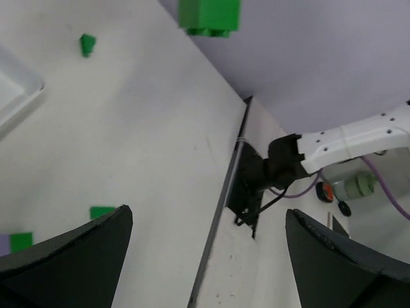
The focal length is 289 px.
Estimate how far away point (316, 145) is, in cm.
51.6
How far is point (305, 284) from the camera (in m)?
0.12
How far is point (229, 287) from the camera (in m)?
0.50
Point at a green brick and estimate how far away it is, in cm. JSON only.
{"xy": [209, 15], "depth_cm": 17.9}
